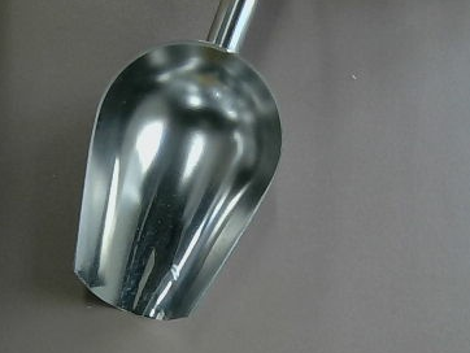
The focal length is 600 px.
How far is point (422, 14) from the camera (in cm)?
35.6
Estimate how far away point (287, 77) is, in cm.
35.1
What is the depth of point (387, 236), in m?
0.349
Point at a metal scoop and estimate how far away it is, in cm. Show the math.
Pixel: (174, 203)
Endpoints: (95, 119), (280, 147)
Apparent span = sqrt((280 - 95)^2 + (147 - 119)^2) = 187 px
Real span ≈ 9.5 cm
Depth = focal length * real span / apparent span = 600 * 9.5 / 187 = 30.5 cm
